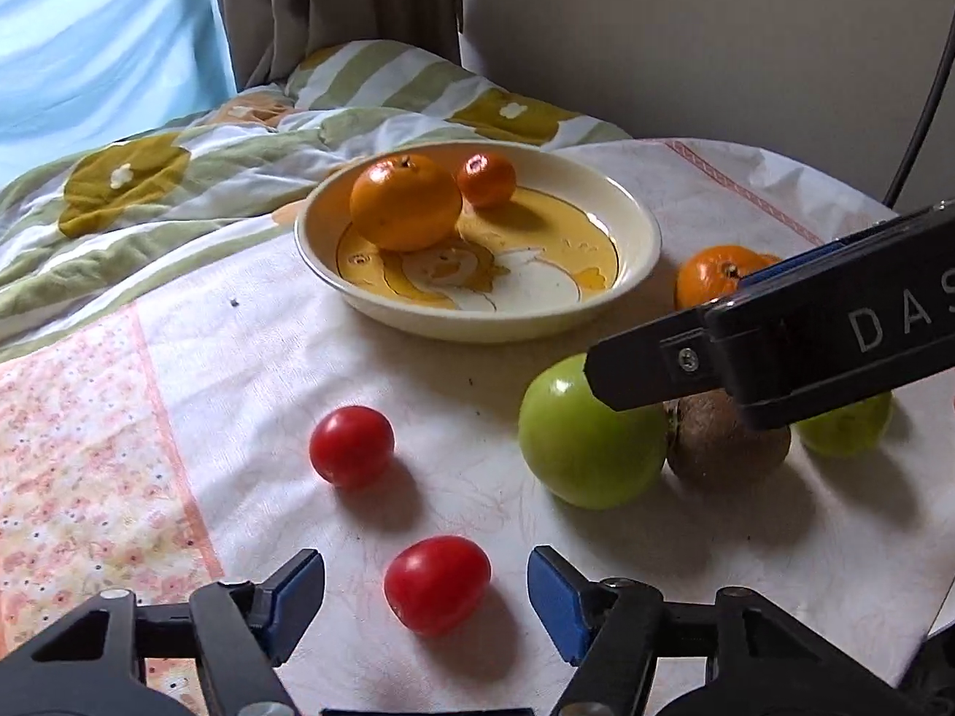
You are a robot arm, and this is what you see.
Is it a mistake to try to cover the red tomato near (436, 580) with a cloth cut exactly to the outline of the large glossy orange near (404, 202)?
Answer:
No
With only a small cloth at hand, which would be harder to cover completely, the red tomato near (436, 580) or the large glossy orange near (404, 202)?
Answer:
The large glossy orange
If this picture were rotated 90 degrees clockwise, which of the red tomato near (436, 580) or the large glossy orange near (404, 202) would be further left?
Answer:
The red tomato
